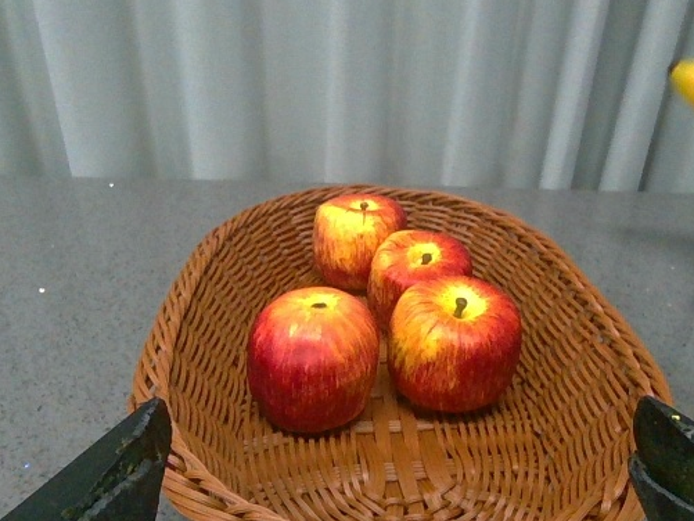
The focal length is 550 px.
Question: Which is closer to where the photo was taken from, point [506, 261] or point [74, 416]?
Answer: It's point [74, 416].

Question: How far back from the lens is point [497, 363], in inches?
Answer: Maybe 10.6 in.

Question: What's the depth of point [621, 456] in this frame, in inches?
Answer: The camera is 8.6 in from point [621, 456].

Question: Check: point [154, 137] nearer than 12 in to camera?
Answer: No

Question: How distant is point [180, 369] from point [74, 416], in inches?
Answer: Roughly 3.8 in.

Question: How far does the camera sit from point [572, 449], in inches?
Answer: 10.1 in or so.

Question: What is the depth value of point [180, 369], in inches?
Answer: 10.2 in or so.

